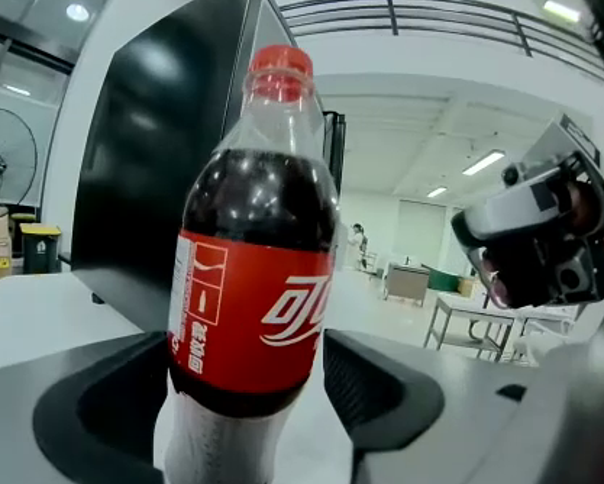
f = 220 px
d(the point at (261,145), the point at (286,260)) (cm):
5
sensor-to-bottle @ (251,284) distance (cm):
7
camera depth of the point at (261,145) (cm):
8
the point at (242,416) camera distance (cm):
8
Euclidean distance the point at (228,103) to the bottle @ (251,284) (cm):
18
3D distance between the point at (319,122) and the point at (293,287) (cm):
56
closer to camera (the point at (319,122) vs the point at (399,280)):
point at (319,122)
